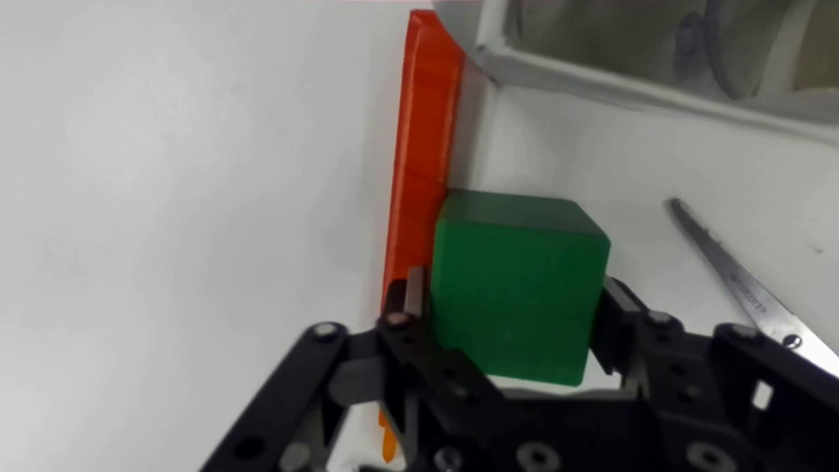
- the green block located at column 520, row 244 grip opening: 52 millimetres
